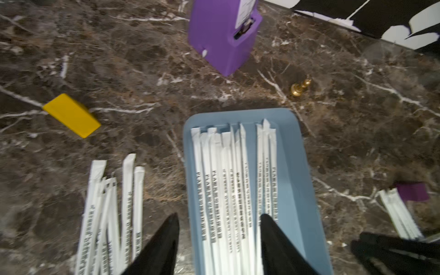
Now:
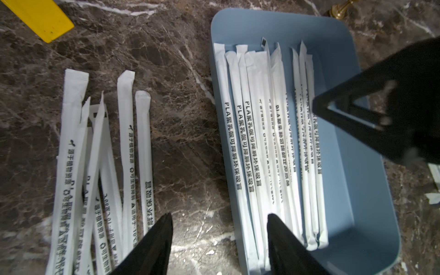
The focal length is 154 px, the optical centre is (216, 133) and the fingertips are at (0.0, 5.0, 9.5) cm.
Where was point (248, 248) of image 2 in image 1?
out of view
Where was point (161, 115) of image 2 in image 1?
[151, 182]
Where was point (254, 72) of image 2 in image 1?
[220, 147]
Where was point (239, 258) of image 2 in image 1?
out of view
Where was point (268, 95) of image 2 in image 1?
[230, 165]
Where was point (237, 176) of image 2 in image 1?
[203, 230]
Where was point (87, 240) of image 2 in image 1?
[95, 273]
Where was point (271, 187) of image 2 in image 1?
[229, 239]
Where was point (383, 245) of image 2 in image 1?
out of view
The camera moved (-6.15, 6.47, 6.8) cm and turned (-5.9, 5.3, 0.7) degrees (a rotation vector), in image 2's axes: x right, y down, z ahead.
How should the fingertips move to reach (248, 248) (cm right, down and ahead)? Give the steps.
In image 1: out of view, so can't triangulate
Depth ≈ 15.7 cm
Right of the camera ≈ 3.3 cm
Down from the camera ≈ 11.0 cm
From the fingertips = (right, down, depth) − fingertips = (3.3, 11.0, 15.7) − (0.0, 5.0, 9.5) = (3.3, 6.0, 6.2) cm
Between the fingers? no
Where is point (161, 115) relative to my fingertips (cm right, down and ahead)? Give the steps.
In image 1: (151, 182)
Lens distortion: small, but non-square pixels can throw off triangulation
Depth ≈ 16.1 cm
Right of the camera = (x − centre x) × depth ÷ focal length = (161 − 216) × 16.1 ÷ 154 = -5.8 cm
Down from the camera = (y − centre y) × depth ÷ focal length = (115 − 133) × 16.1 ÷ 154 = -1.9 cm
From the fingertips = (right, down, depth) − fingertips = (-5.8, -1.9, 16.1) − (0.0, 5.0, 9.5) = (-5.8, -6.9, 6.6) cm
Between the fingers? no
